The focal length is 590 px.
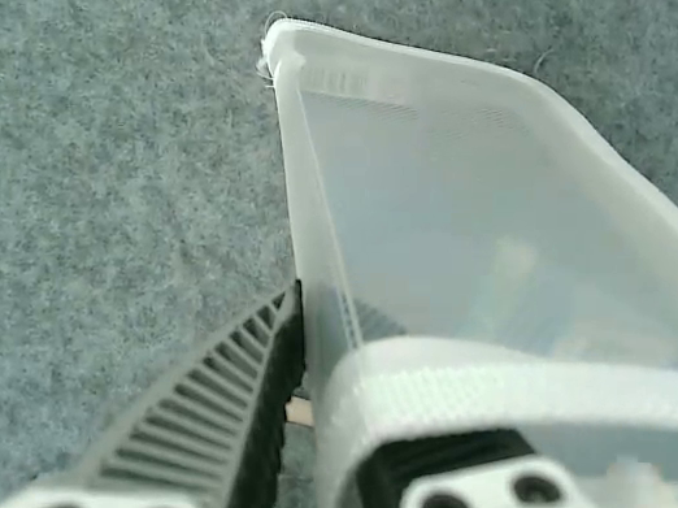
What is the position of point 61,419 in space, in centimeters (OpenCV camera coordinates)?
(-12.0, 7.1, 26.4)

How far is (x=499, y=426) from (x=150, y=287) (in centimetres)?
20.3

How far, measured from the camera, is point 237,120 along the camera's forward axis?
25.8 cm

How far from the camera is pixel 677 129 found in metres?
0.30

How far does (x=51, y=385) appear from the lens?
26.1cm

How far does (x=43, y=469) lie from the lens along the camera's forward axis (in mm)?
266

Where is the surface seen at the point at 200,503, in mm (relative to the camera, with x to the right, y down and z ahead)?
(-18, 32, 77)

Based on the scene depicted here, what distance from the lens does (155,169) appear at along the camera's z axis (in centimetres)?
25.5

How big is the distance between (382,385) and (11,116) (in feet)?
0.71

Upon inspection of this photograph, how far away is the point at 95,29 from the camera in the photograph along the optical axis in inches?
9.56

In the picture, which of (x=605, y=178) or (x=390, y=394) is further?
(x=605, y=178)

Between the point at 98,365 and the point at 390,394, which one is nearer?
the point at 390,394

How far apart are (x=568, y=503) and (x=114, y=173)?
228mm

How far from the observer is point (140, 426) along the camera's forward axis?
0.09 metres

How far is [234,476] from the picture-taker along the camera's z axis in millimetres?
83

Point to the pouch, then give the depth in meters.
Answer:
(472, 221), 0.257 meters

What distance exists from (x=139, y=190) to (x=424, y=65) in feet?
0.45

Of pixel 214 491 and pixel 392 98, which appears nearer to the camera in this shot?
pixel 214 491
